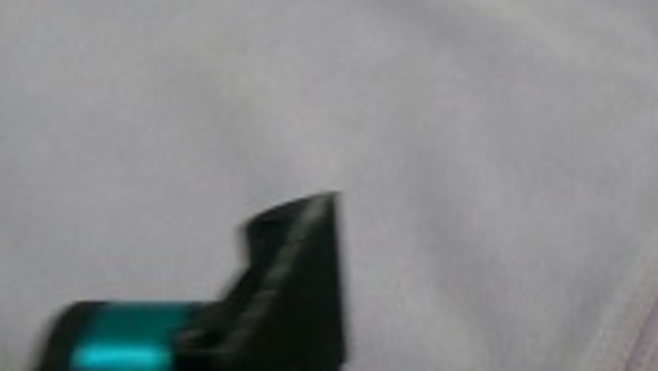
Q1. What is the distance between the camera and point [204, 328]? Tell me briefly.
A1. Its depth is about 3.0 inches.

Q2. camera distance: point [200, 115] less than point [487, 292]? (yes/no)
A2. No

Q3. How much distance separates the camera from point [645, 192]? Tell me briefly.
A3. Roughly 7.0 inches.

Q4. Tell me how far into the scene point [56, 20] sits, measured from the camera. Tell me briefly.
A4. Looks like 11.2 inches.

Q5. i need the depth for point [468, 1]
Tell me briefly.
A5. Roughly 9.8 inches from the viewpoint.

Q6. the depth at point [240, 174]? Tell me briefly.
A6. 8.4 inches from the camera.

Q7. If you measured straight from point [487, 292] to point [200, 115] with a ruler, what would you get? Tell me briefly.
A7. About 4.1 inches, straight-line.

